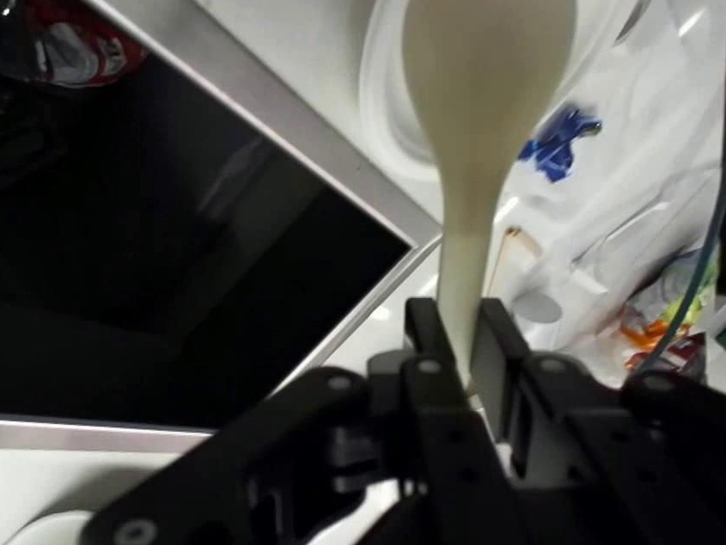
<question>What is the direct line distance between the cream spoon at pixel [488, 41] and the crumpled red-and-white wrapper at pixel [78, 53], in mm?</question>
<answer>It's about 352 mm.</answer>
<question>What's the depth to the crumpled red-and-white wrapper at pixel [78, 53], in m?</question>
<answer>0.40 m, roughly.</answer>
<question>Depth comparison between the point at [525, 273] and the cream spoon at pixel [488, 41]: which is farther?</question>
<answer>The point at [525, 273] is the more distant one.</answer>
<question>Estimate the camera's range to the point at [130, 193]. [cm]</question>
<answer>Somewhere near 51 cm.</answer>
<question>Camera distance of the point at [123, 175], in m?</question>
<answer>The camera is 0.51 m from the point at [123, 175].</answer>
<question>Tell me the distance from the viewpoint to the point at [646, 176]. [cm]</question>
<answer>Somewhere near 47 cm.</answer>
